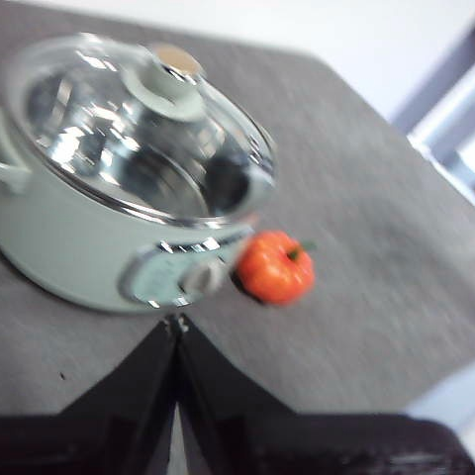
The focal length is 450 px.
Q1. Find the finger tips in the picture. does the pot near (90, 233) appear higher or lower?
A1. Higher

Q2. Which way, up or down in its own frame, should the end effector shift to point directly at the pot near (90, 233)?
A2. Down

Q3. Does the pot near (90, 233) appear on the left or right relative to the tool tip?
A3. Left

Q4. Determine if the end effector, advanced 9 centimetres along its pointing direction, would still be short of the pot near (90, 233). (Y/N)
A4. Y

